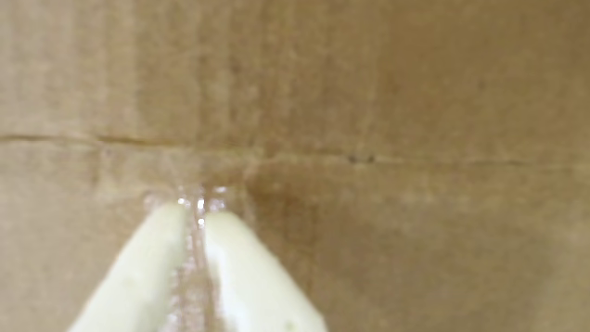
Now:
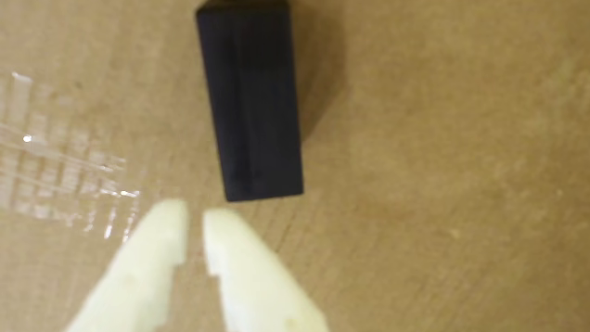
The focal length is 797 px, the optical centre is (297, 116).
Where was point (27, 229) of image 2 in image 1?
out of view
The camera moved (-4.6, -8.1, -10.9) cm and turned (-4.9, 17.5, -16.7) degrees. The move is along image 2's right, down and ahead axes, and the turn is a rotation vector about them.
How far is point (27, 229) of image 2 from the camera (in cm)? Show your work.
In image 1: out of view, so can't triangulate
Depth by eye ≈ 14.8 cm
